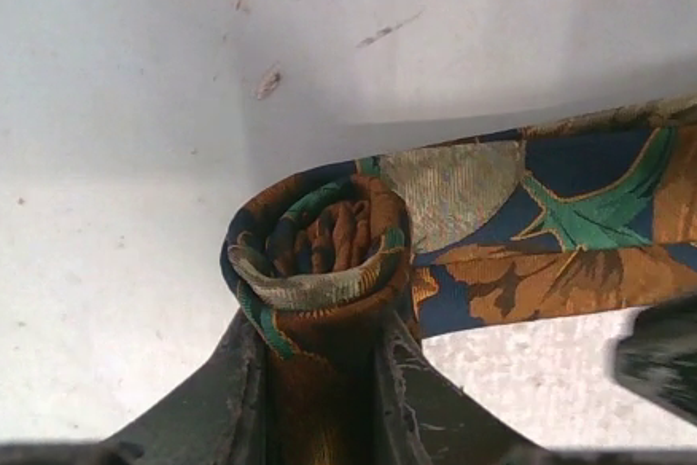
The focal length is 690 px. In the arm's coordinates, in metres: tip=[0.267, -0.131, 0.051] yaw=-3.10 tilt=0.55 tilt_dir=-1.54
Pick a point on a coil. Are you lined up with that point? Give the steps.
Coil: at (320, 249)
Where the gripper would land: (328, 323)
Gap right in the picture: about -0.002 m
Gap up in the picture: about 0.019 m
Picture right, in the arm's axes = (cos(yaw), sin(yaw)) = (cos(-3.10), sin(-3.10)) = (-0.999, -0.042)
Picture up, in the arm's axes = (-sin(yaw), cos(yaw)) = (0.042, -0.999)
Move = gap right * picture right + gap up * picture up = -0.002 * (-0.999, -0.042) + 0.019 * (0.042, -0.999) = (0.003, -0.019) m
Goal = tip + move = (0.267, -0.131) + (0.003, -0.019) = (0.270, -0.150) m
Length of the move = sqrt(0.003^2 + (-0.019)^2) = 0.019 m
Lined up (within 0.02 m)? 0.019 < 0.02, so yes
